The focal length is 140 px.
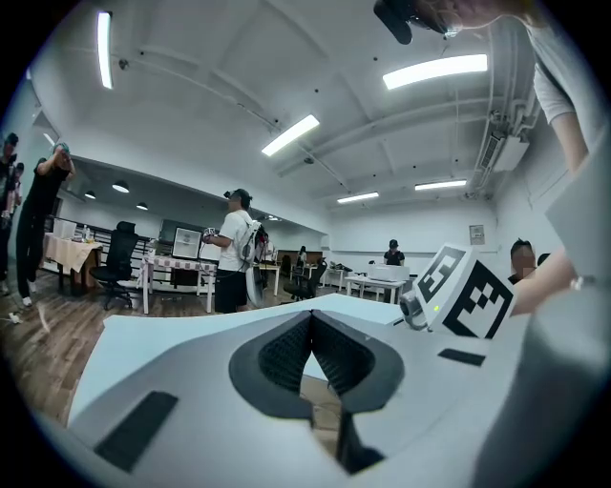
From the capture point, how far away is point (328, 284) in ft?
17.576

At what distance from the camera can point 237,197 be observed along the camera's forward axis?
4.484ft

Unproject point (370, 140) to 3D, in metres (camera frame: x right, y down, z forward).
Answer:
(1.212, -1.946, 2.298)

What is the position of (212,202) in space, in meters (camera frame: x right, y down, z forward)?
(-4.176, -1.727, 5.546)

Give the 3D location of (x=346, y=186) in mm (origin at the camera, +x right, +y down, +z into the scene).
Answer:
(1126, -1628, 3989)

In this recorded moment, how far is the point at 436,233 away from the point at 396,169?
7.375 feet

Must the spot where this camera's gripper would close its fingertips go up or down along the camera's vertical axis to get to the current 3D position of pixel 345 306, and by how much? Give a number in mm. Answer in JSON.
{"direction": "down", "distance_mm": 319}

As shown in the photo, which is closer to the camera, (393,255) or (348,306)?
(348,306)

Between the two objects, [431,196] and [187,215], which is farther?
[187,215]

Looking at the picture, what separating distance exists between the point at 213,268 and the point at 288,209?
9.436ft

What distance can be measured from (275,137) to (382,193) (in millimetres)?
3587

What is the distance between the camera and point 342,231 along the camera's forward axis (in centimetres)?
539.8

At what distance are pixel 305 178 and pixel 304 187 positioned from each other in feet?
1.618

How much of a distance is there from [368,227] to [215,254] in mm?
4550

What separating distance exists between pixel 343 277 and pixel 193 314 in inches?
178.62

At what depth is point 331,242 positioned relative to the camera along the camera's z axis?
5651 millimetres

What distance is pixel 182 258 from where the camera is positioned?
176.4cm

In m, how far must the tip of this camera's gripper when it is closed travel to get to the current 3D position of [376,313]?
0.738

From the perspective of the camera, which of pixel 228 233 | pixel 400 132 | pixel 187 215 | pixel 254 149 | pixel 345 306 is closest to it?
pixel 345 306

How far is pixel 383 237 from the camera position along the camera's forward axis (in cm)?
442.8

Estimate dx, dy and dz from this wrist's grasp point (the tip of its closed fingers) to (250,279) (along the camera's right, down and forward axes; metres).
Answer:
(-0.529, 0.296, 1.133)

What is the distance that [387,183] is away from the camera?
11.126 ft

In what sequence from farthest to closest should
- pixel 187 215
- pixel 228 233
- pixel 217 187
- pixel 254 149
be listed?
pixel 187 215 > pixel 254 149 > pixel 217 187 > pixel 228 233

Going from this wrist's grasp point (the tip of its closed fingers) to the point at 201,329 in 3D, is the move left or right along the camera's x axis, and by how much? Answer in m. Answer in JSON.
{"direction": "left", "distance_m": 0.315}

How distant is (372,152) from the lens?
2.756 metres

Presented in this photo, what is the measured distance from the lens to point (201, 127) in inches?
87.53

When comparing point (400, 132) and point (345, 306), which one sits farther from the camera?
point (400, 132)
